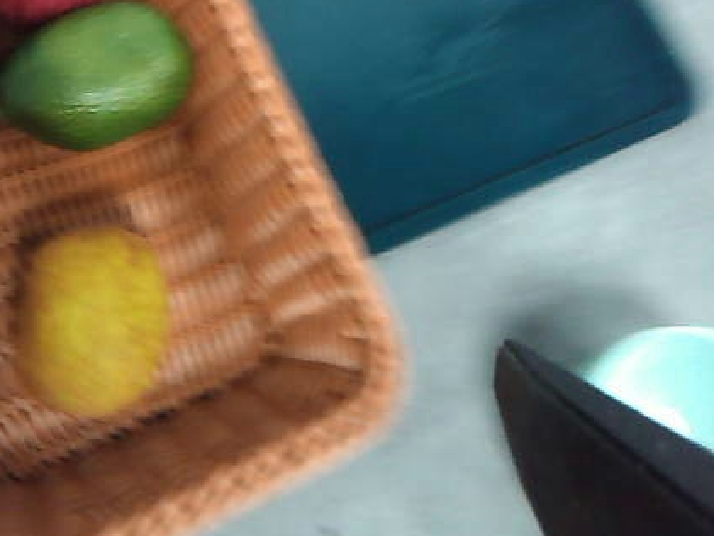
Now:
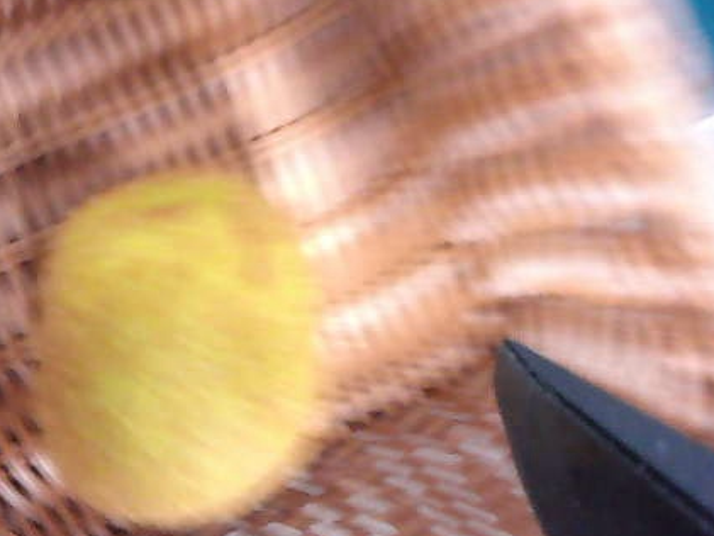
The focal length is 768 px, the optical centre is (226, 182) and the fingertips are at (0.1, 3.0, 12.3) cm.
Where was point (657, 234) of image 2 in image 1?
[334, 263]
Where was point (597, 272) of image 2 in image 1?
[314, 295]
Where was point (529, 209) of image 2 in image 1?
[284, 268]
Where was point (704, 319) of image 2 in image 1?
[356, 305]
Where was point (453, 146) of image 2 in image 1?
[247, 240]
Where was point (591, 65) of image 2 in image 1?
[299, 183]
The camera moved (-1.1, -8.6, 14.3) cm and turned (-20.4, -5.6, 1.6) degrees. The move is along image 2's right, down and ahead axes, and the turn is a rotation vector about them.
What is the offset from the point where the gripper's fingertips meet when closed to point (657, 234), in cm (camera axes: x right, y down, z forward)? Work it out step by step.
Same point in image 1: (334, 263)
Lens distortion: small
Corrected for the turn = (334, 263) rotated by (20.4, 5.6, -1.6) degrees = (415, -21)
Disparity in y = -21 - 234 = -255 px
Pixels from centre = -21 - 182 = -203 px
Depth = (focal length · move down - pixels from centre · move ahead) / disparity = (768 · (-8.6) - (-203) · 14.3) / (-255) = (-6604.8 - (-2902.9)) / (-255) = -3701.9 / (-255) = 14.5 cm
Right of the camera = (x - centre x) · depth / focal length = (657 - 226) · 14.5 / 768 = 8.1 cm
Down from the camera = (y - centre y) · depth / focal length = (234 - 182) · 14.5 / 768 = 1.0 cm
From the fingertips = (right, down, depth) - fingertips = (8.1, 1.0, 14.5) - (0.1, 3.0, 12.3) = (8.0, -2.0, 2.2) cm
Is that point where the fingertips would close? no
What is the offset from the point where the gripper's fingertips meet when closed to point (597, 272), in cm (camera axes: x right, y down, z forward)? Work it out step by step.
Same point in image 1: (314, 295)
Lens distortion: small
Corrected for the turn = (314, 295) rotated by (20.4, 5.6, -1.6) degrees = (393, 14)
Disparity in y = 14 - 272 = -258 px
Pixels from centre = 14 - 182 = -168 px
Depth = (focal length · move down - pixels from centre · move ahead) / disparity = (768 · (-8.6) - (-168) · 14.3) / (-258) = (-6604.8 - (-2402.4)) / (-258) = -4202.4 / (-258) = 16.3 cm
Right of the camera = (x - centre x) · depth / focal length = (597 - 226) · 16.3 / 768 = 7.9 cm
Down from the camera = (y - centre y) · depth / focal length = (272 - 182) · 16.3 / 768 = 1.9 cm
From the fingertips = (right, down, depth) - fingertips = (7.9, 1.9, 16.3) - (0.1, 3.0, 12.3) = (7.8, -1.1, 4.0) cm
Is that point where the fingertips would close? no
